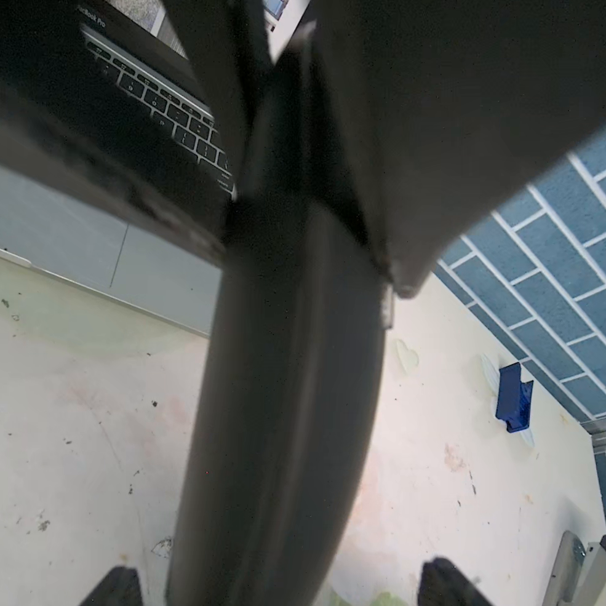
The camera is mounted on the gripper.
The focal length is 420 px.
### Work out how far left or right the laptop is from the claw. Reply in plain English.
The arm's lateral step to align the jaws with the laptop is 11.9 centimeters left.

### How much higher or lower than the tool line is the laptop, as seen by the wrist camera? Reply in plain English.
Viewed through the wrist-mounted camera, the laptop is displaced vertically from the gripper's boresight by 14.4 centimeters up.

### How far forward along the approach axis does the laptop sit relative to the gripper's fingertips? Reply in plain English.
For the fingertips to be even with the laptop, the arm must advance 35.3 centimeters.

